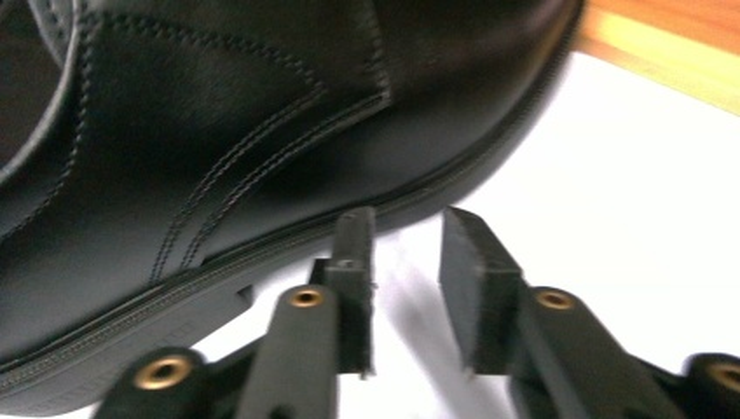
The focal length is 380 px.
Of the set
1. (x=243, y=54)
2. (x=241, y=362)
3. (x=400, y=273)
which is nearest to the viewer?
(x=241, y=362)

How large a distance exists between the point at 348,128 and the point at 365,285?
5.4cm

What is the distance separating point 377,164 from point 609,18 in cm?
14.3

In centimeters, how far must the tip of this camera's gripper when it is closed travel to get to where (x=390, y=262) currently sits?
3.0

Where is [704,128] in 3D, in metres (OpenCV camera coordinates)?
(0.131, -0.032, 0.146)

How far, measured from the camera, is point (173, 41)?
3.29 inches

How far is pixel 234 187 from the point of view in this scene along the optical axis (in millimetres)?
108

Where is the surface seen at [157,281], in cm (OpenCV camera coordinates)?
(-5.5, 1.9, 9.9)

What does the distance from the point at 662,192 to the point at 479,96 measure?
0.075m

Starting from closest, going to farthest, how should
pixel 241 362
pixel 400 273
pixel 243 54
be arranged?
pixel 241 362
pixel 243 54
pixel 400 273

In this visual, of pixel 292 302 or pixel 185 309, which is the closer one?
pixel 292 302

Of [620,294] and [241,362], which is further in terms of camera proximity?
[620,294]

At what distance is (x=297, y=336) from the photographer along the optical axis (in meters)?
0.063

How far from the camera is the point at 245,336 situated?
12.7 centimetres

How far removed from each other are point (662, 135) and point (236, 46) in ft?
0.521

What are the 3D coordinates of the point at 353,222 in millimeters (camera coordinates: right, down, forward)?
(-4, 3, 92)

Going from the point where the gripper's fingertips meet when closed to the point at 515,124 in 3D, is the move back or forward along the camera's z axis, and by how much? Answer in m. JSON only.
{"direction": "forward", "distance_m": 0.039}

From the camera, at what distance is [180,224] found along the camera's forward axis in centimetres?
10.8

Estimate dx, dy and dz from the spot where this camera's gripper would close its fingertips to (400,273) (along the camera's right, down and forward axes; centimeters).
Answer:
(0.3, 1.4, 2.4)

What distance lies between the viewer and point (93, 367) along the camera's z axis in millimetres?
101

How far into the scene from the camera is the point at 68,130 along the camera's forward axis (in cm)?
8.2

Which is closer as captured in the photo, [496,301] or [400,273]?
[496,301]

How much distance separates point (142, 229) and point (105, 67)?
0.043m

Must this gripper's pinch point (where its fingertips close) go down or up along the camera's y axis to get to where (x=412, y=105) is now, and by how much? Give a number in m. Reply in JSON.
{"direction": "up", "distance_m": 0.041}

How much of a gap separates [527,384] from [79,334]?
12.1 centimetres

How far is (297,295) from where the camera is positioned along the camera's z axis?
7.3cm

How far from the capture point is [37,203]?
0.087m
